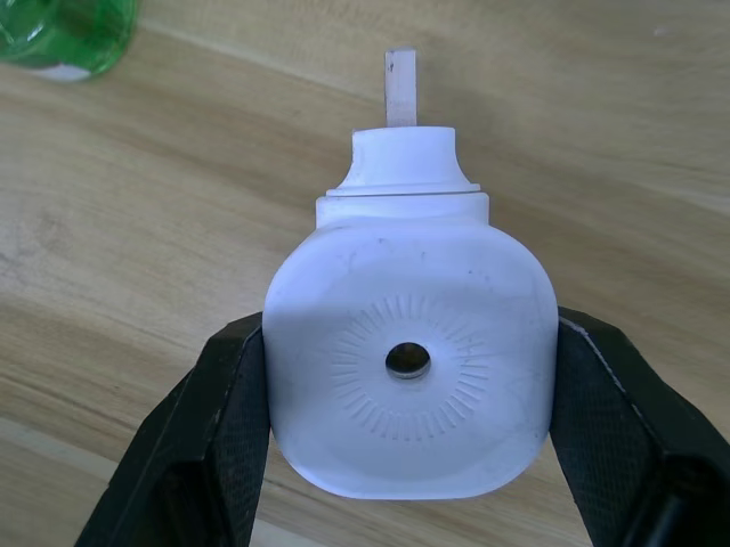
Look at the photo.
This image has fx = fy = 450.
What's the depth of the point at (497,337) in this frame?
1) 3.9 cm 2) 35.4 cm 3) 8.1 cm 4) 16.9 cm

3) 8.1 cm

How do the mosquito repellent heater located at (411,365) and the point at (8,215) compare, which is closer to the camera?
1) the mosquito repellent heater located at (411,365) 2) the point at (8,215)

1) the mosquito repellent heater located at (411,365)

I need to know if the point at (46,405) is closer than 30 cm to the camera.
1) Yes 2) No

1) Yes

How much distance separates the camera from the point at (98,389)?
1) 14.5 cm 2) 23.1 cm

1) 14.5 cm

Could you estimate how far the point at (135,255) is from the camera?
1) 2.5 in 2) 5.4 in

2) 5.4 in

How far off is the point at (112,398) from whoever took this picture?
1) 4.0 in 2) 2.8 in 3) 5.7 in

3) 5.7 in

